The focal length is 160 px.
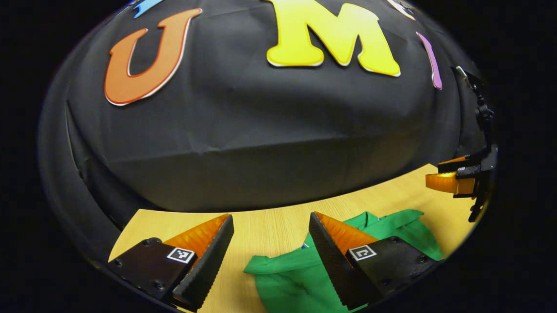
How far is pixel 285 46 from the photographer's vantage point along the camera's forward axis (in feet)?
0.724

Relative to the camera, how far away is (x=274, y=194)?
331 millimetres

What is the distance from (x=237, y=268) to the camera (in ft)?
0.604

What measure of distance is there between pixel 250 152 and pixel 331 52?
280 millimetres

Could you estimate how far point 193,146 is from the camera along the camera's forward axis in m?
0.264

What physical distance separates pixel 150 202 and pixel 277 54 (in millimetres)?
510

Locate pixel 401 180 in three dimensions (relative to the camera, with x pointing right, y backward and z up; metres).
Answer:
(0.382, -0.361, -0.087)

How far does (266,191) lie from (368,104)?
11.96 inches

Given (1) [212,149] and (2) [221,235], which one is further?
(1) [212,149]

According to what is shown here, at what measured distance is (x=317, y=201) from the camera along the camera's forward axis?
1.149 ft

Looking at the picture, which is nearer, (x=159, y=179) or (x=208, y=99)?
(x=208, y=99)

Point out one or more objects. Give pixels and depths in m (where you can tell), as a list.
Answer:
- bench (273,221): 0.302 m
- green shirt (292,281)

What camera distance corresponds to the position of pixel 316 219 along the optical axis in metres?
0.127

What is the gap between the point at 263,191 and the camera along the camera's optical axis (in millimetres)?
323

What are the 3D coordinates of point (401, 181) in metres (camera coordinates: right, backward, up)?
(0.380, -0.359, -0.088)

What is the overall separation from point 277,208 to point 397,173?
1.266 feet

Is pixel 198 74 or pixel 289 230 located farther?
pixel 289 230

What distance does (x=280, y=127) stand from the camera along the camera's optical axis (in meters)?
0.273
